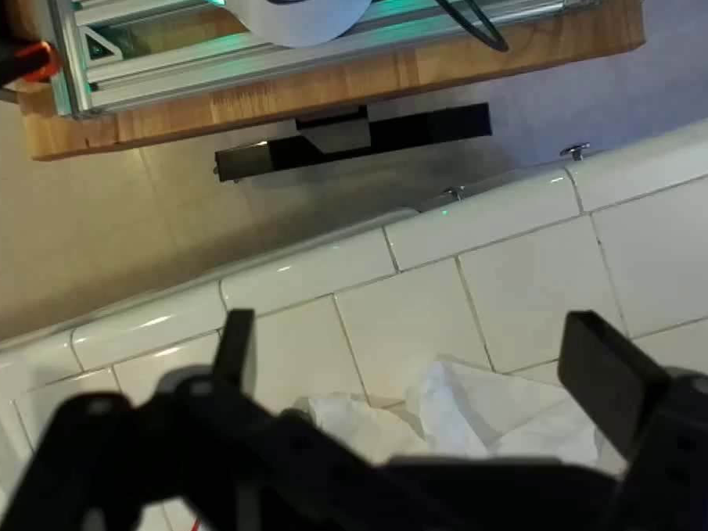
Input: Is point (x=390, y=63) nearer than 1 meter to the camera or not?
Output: yes
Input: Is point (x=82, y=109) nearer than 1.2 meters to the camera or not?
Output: yes
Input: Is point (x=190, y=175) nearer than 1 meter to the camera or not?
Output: no
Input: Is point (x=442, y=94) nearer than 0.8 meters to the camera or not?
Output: no
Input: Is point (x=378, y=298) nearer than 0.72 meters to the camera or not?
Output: yes
